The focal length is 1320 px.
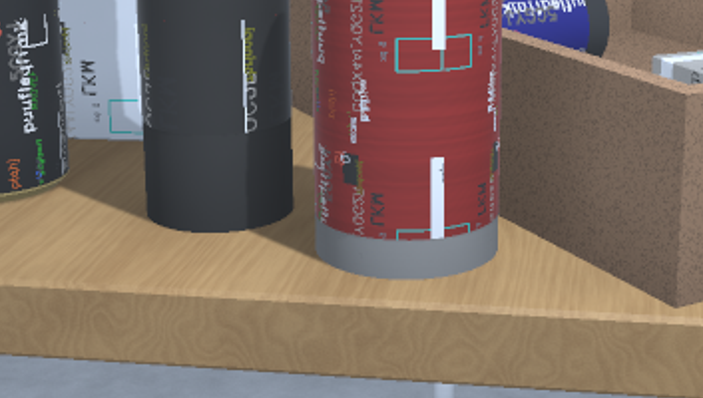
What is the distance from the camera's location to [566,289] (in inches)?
18.25

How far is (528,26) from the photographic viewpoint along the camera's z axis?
0.734m

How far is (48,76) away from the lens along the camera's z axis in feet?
1.847

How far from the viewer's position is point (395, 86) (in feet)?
1.486

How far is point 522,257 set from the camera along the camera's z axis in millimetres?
494

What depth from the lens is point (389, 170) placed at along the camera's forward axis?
1.519 ft

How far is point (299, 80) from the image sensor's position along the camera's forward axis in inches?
27.57

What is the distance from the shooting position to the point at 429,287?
468mm
